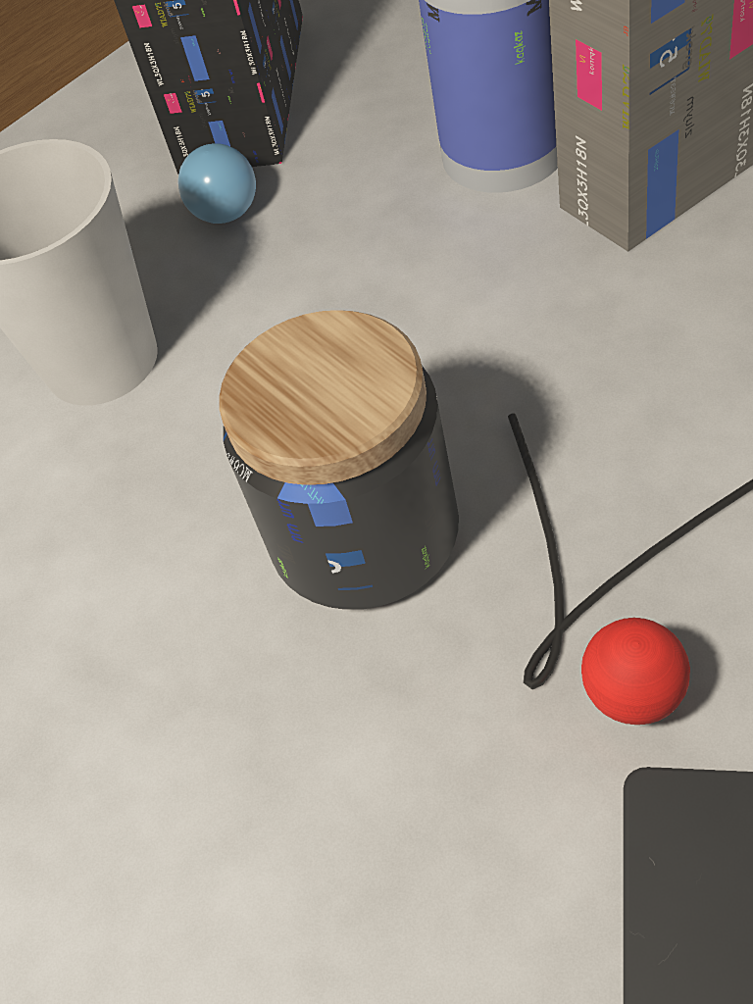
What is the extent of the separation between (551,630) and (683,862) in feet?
0.358

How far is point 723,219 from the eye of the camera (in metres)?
0.607

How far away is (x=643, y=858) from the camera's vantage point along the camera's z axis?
1.346 feet

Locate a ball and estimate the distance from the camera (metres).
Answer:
(217, 183), 0.637 metres

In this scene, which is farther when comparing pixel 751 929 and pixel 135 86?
pixel 135 86

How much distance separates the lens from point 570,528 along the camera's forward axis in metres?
0.510

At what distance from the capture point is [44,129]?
755 mm

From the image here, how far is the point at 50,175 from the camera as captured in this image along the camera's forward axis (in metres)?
0.571

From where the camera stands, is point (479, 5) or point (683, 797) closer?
point (683, 797)

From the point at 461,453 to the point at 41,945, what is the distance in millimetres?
269

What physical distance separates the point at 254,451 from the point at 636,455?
7.35 inches

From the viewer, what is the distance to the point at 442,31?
1.904ft

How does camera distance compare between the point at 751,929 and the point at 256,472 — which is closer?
the point at 751,929

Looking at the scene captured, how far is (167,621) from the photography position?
0.516 metres

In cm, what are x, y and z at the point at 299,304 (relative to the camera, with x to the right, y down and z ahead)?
(-4.0, -10.3, 62.1)

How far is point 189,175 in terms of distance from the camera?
64.1 centimetres

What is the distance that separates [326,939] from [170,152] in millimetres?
459

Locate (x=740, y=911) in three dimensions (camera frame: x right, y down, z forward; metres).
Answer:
(0.121, 0.136, 0.395)
